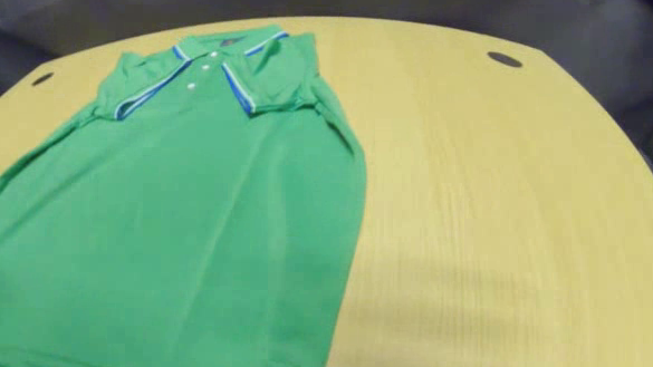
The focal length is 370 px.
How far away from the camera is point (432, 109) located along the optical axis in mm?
343

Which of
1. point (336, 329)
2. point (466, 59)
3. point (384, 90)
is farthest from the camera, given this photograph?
point (466, 59)

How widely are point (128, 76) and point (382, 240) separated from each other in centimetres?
43.0

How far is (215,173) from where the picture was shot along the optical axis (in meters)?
0.271

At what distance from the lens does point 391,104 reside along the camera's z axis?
1.140 feet

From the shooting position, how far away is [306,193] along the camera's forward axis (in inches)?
9.91

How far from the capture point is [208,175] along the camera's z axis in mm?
271

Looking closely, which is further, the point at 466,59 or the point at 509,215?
the point at 466,59

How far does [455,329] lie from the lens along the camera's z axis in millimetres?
176

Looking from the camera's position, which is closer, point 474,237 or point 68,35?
point 474,237

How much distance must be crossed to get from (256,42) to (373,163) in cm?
33.1

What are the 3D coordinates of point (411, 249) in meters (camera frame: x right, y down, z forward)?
(0.054, 0.043, 0.216)

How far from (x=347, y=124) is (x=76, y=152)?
27.8 cm

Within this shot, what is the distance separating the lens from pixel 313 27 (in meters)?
0.561

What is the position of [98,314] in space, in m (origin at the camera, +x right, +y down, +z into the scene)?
(-0.140, 0.089, 0.176)

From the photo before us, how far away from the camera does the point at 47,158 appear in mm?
315

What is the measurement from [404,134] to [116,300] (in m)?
0.268

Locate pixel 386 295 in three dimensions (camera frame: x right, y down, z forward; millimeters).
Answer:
(36, 68, 193)

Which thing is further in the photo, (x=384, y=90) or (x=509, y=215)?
(x=384, y=90)

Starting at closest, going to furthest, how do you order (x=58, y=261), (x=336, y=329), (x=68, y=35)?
(x=336, y=329)
(x=58, y=261)
(x=68, y=35)

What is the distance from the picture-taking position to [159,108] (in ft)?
1.198

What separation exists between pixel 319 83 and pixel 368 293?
0.856ft

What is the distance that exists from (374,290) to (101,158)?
0.936 ft
